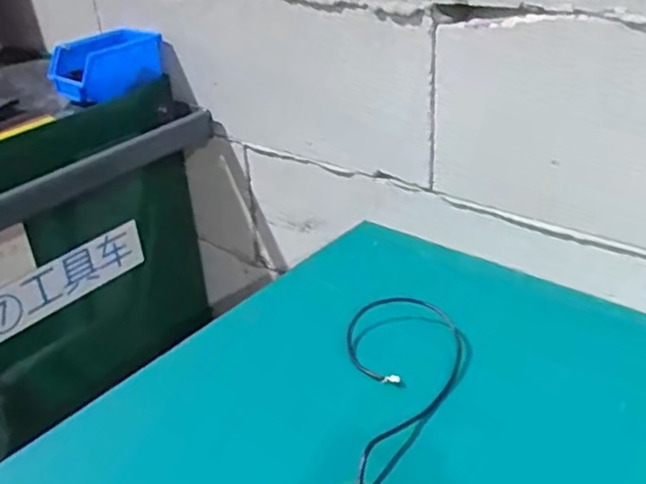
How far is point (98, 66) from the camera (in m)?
0.86
